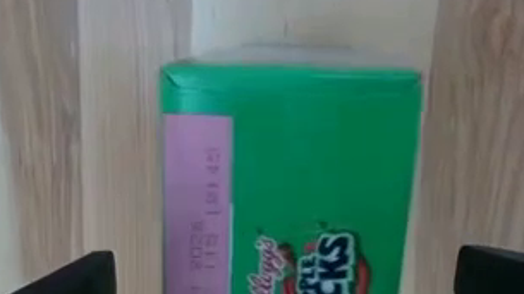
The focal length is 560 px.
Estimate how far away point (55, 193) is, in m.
0.23
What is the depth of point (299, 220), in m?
0.09
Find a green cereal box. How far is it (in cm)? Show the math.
Pixel: (291, 119)
Edge pixels: (165, 230), (403, 251)
Span in pixels = sqrt((403 - 165)^2 + (251 - 230)^2) = 239 px
True span: about 4.1 cm
Depth = focal length * true span / span in pixels = 560 * 4.1 / 239 = 9.6 cm
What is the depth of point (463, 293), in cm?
10.5
